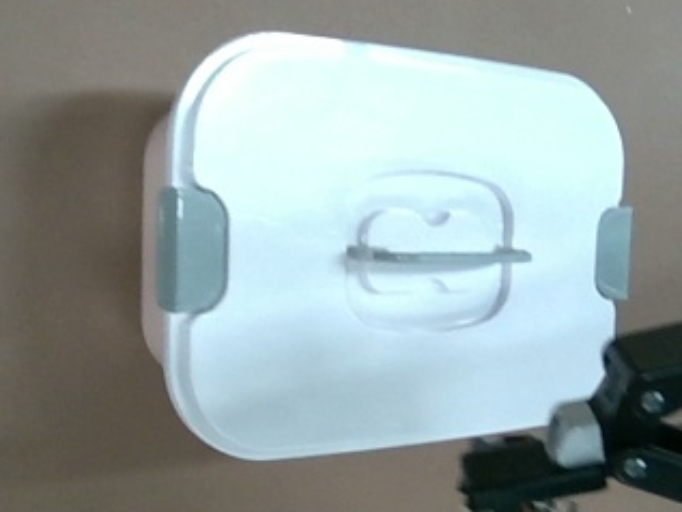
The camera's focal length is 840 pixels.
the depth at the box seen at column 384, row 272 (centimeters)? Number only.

49.8

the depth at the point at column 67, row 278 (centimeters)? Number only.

55.3

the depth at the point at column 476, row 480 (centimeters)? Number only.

26.2

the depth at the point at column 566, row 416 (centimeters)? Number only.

24.2

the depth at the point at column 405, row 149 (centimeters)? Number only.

50.0

